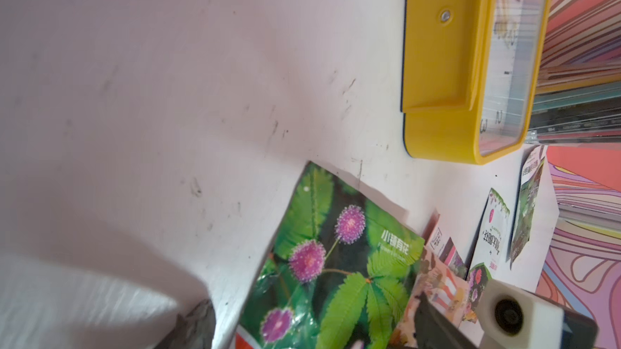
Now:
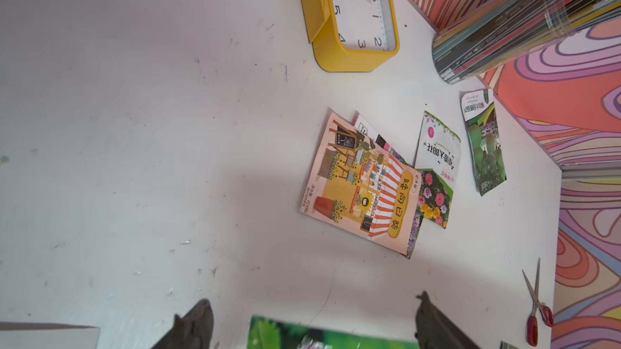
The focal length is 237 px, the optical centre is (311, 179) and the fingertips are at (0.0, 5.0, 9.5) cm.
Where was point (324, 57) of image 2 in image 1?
[421, 143]
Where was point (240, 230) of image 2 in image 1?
out of view
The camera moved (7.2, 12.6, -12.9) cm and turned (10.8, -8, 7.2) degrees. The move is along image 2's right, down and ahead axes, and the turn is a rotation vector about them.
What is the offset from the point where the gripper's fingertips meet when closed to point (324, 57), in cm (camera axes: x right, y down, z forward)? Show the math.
In image 1: (421, 143)
Lens distortion: small
With the camera's turn undone = (421, 143) rotated by (-10.8, 8, -7.2) degrees = (459, 170)
Shift in x = 459 - 324 = 135 px
Pixels from centre = 459 - 311 = 148 px
Depth = (focal length * move right - pixels from centre * move ahead) / shift = (237 * 7.2 - 148 * (-12.9)) / 135 = (1706.4 - (-1909.2)) / 135 = 3615.6 / 135 = 26.8 cm
Right of the camera ~ 1.6 cm
Down from the camera ~ -12.9 cm
From the fingertips = (right, down, depth) - fingertips = (1.6, -12.9, 26.8) - (0.0, 5.0, 9.5) = (1.6, -17.9, 17.3) cm
Between the fingers? no
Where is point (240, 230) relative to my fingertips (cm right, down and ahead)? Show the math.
In image 1: out of view, so can't triangulate
Depth by eye ~ 22.4 cm
Right of the camera ~ -6.7 cm
Down from the camera ~ 4.5 cm
From the fingertips = (right, down, depth) - fingertips = (-6.7, 4.5, 22.4) - (0.0, 5.0, 9.5) = (-6.7, -0.5, 12.9) cm
Between the fingers? no
